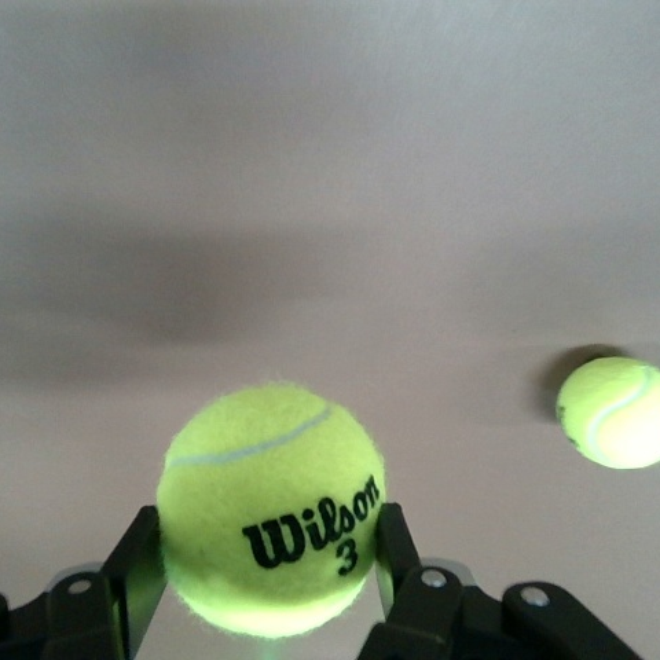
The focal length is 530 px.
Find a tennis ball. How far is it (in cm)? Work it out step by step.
Position in the image: (270, 494)
Endpoints: (247, 633), (289, 383)
Apparent span = sqrt((289 - 247)^2 + (633 - 383)^2) = 254 px
True span ≈ 6.4 cm
Depth = focal length * true span / apparent span = 530 * 6.4 / 254 = 13.4 cm
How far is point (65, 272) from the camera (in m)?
0.315
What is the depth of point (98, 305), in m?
0.327
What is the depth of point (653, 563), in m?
0.454
